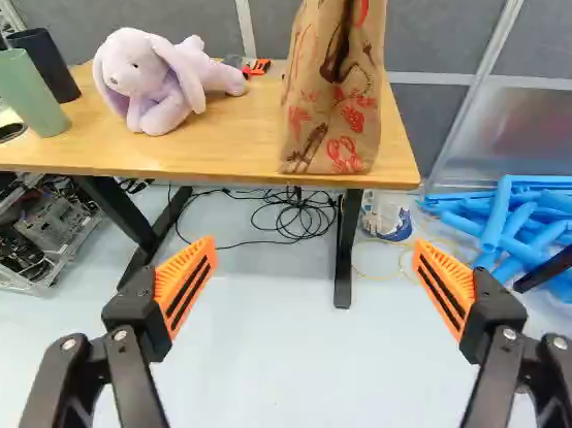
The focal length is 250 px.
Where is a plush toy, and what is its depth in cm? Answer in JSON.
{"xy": [153, 79], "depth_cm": 49.0}
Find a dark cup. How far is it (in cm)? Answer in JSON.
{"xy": [54, 77], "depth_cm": 60.3}
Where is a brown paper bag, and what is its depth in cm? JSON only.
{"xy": [334, 72], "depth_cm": 33.9}
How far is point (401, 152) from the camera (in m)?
0.522
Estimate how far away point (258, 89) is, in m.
0.717
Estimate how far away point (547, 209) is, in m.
1.065
